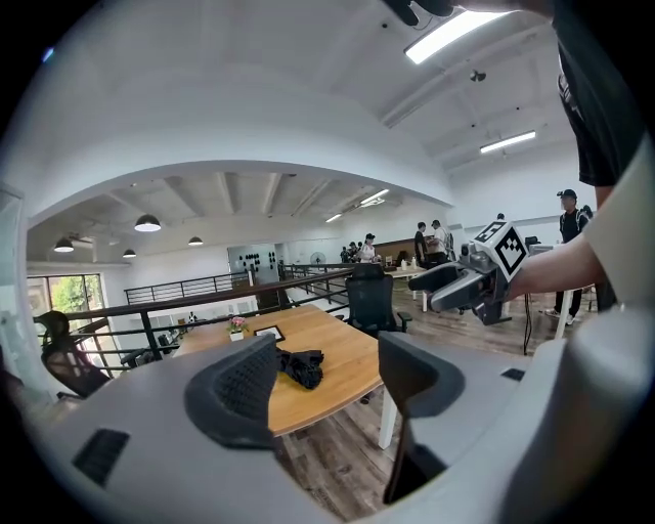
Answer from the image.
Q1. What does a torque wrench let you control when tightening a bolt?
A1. How much turning force is applied

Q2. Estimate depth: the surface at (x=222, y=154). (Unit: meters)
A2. 1.07 metres.

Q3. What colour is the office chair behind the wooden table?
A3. The office chair is black.

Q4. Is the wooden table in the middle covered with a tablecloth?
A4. No, its top is bare wood.

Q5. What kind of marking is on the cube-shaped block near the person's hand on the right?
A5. It has a black and white square pattern, like a printed visual marker.

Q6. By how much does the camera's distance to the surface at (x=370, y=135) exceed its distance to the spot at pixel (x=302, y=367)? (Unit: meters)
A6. 1.57 metres.

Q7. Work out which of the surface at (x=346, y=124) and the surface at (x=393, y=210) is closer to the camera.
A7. The surface at (x=346, y=124).

